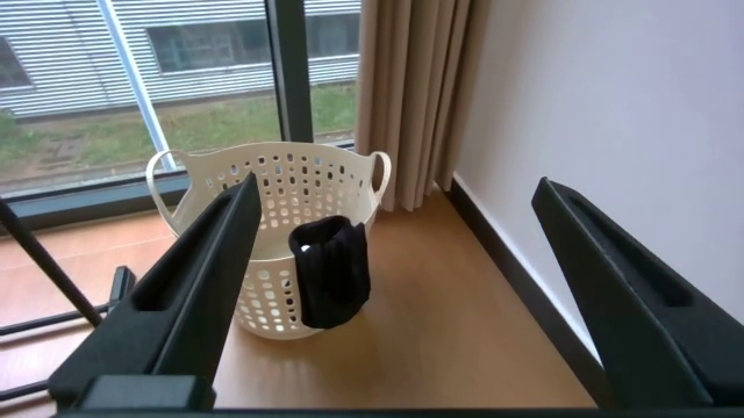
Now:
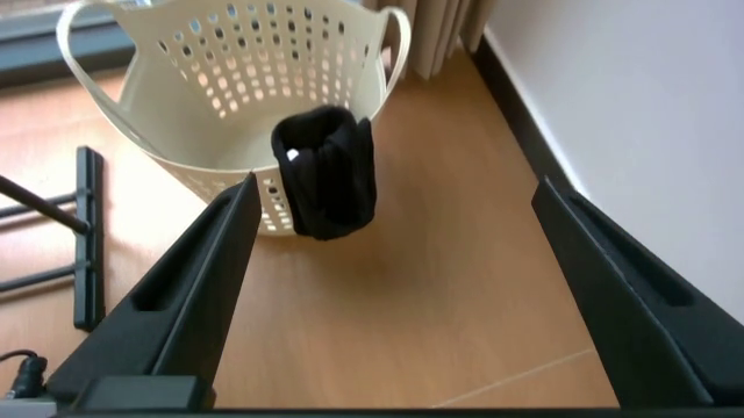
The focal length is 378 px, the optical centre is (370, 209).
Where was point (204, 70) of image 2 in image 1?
hidden
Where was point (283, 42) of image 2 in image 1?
[297, 182]
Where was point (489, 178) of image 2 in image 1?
[471, 287]
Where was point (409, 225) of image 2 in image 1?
[403, 329]
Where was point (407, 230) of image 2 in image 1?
[401, 334]
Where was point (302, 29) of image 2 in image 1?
[313, 172]
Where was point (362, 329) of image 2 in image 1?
out of view
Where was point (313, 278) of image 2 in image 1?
[315, 379]
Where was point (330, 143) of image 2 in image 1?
[334, 239]
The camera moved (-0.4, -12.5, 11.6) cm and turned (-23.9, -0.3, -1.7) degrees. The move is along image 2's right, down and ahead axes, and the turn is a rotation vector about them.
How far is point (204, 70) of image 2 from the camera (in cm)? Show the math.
In image 1: hidden, so can't triangulate
Depth ~ 68.7 cm
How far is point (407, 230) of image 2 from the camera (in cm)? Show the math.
In image 1: (401, 334)
Lens distortion: small
With the camera's turn undone = (401, 334) rotated by (23.9, 0.3, 1.7) degrees = (400, 173)
Disparity in y = 173 - 230 = -57 px
Pixels from centre = 173 - 209 = -36 px
Depth = (focal length * move down - pixels from centre * move ahead) / disparity = (378 * (-12.5) - (-36) * 11.6) / (-57) = (-4725 - (-417.6)) / (-57) = -4307.4 / (-57) = 75.6 cm
